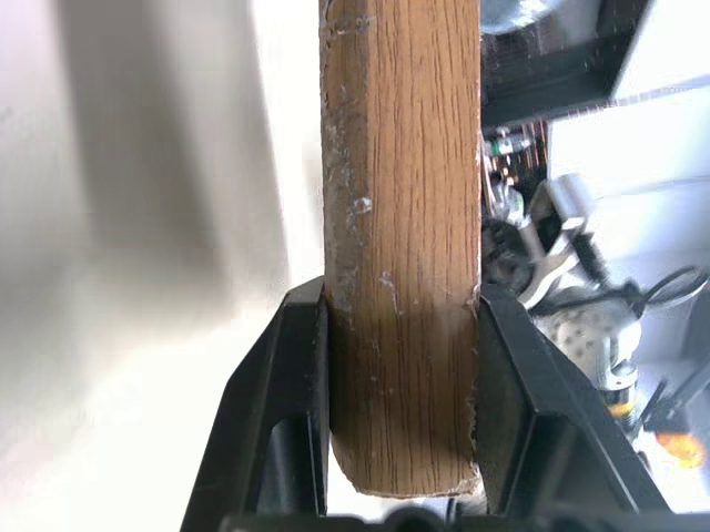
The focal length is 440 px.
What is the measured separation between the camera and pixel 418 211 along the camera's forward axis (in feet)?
0.25

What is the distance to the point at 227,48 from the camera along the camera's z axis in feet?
0.62

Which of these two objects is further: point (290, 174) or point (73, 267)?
point (290, 174)

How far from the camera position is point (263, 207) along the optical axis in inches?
7.77

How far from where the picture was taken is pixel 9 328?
3.70 inches

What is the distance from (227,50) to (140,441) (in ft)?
0.52

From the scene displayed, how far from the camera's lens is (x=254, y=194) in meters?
0.19

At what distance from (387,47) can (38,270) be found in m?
0.09

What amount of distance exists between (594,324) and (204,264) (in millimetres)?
294

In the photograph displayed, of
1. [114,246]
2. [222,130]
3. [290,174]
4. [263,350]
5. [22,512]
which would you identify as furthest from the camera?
[290,174]

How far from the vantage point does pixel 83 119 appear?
11.8 cm

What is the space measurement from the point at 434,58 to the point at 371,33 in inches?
0.46

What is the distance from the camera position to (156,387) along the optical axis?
0.13m

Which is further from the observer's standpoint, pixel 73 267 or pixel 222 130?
pixel 222 130

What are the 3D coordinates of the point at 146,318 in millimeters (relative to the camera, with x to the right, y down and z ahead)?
(-61, 15, 128)

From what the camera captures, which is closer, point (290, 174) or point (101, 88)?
point (101, 88)

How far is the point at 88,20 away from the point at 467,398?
0.14 metres

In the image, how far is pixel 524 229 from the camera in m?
0.29

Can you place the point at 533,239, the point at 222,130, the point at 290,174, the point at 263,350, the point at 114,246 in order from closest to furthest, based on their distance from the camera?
the point at 263,350, the point at 114,246, the point at 222,130, the point at 290,174, the point at 533,239

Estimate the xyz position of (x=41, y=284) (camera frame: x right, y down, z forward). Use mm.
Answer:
(-74, 4, 102)

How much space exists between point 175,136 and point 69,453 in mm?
102

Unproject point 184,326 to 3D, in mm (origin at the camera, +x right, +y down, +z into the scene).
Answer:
(-55, 19, 142)

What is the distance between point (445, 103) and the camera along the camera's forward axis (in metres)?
0.08
